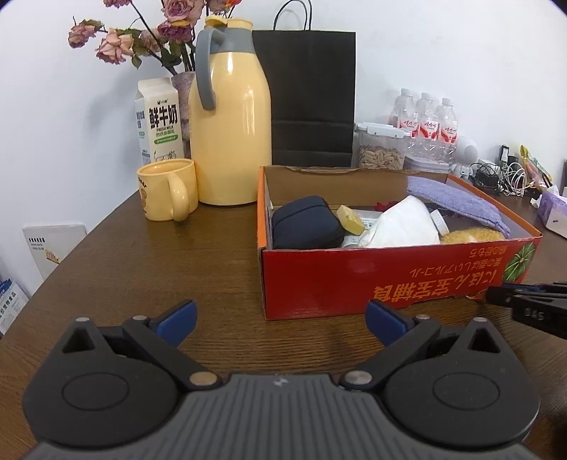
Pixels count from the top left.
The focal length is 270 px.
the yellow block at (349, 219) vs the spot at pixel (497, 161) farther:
The spot at pixel (497, 161)
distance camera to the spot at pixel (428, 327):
3 inches
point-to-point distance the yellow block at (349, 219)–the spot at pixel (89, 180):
31 inches
